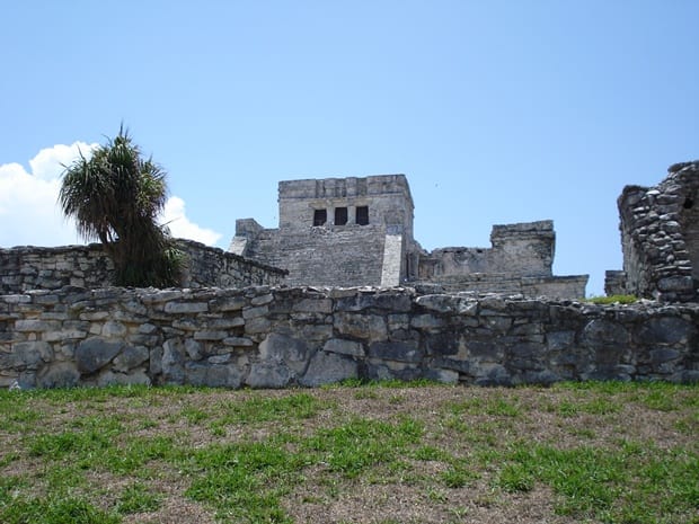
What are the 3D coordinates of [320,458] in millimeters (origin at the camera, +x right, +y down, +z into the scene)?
(-196, 1335, 4465)

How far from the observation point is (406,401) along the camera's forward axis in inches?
225

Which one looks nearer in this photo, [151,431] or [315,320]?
[151,431]

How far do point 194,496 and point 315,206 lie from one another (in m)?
25.9

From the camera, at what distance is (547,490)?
13.1 ft

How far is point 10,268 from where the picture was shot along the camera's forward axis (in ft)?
34.5

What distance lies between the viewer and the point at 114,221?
10.2 meters

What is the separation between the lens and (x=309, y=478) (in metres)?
4.19

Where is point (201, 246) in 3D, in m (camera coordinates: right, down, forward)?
(-2.55, -0.27, 11.28)

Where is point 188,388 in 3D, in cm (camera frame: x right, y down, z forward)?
(-161, 126, 657)

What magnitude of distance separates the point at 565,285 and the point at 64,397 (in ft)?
52.9

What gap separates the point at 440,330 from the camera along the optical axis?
6.55 m

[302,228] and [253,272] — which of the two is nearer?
[253,272]

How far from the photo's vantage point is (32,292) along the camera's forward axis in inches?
285

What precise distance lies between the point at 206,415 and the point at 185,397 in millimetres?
847

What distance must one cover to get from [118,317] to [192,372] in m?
1.02

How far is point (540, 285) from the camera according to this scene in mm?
19844

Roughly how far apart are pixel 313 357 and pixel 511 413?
2.15 metres

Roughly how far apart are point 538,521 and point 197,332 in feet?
13.9

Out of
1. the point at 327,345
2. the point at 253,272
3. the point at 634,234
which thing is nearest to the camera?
the point at 327,345

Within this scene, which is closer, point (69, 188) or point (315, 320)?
point (315, 320)

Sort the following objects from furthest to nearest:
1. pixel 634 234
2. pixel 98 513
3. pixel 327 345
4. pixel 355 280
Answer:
pixel 355 280 > pixel 634 234 > pixel 327 345 > pixel 98 513

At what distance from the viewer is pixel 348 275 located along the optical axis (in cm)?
2450
